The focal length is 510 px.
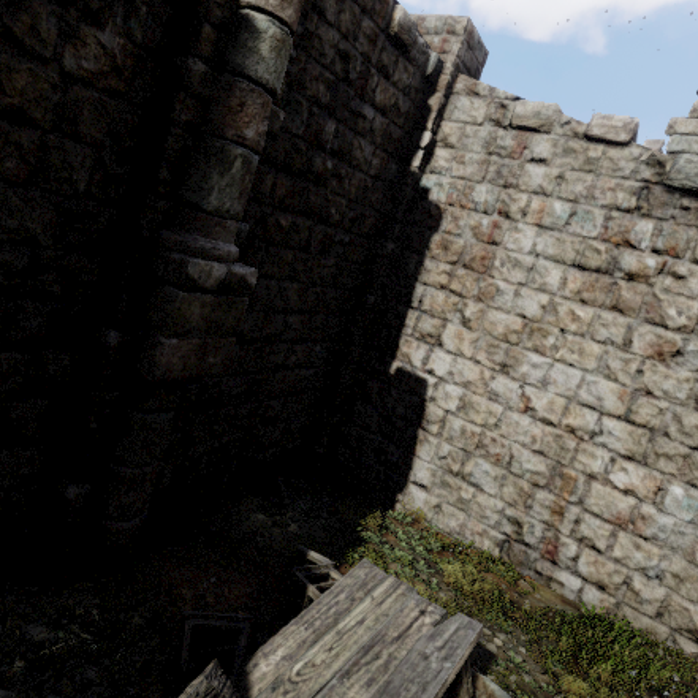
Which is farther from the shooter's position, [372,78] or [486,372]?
[486,372]

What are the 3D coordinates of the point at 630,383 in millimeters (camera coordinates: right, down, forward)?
(3989, 461, 7400)

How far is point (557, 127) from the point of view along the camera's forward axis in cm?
786

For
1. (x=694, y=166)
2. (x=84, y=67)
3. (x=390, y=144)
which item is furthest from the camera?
(x=390, y=144)

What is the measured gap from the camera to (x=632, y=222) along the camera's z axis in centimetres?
737

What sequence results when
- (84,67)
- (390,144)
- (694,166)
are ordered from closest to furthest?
1. (84,67)
2. (694,166)
3. (390,144)

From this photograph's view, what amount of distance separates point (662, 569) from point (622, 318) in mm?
3433

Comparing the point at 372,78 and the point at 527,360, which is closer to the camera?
the point at 372,78

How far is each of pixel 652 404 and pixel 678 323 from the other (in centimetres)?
117

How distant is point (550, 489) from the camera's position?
7.93 meters

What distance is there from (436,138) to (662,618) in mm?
7955

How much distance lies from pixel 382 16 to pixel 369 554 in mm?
7560

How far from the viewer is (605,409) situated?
24.8 ft

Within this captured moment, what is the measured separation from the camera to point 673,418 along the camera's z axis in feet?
23.5

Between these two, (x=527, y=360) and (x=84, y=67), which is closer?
(x=84, y=67)

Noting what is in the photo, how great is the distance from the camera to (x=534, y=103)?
7984mm

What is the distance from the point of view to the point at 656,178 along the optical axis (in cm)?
723

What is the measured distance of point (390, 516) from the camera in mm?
8693

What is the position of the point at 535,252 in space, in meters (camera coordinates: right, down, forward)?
(2.93, -1.55, 8.00)

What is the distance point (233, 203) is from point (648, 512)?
687cm

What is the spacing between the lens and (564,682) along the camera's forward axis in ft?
19.0

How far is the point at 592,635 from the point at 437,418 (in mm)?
3510

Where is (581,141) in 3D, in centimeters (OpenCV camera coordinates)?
(356, -321, 769)
